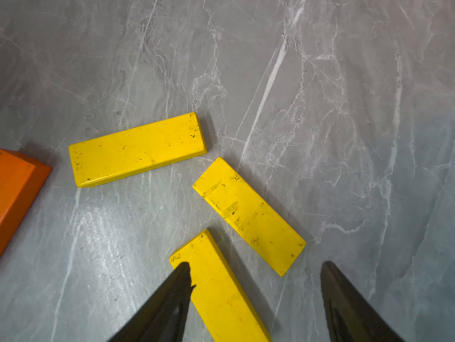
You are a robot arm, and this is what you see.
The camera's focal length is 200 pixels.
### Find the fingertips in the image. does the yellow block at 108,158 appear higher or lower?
Higher.

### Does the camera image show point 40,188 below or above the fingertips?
Above.

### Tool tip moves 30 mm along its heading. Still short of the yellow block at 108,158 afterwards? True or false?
True.

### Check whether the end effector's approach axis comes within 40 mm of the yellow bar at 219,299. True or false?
False.

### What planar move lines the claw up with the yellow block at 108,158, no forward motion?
Left: 106 mm, up: 24 mm.

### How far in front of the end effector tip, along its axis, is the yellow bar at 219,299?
About 22 mm.

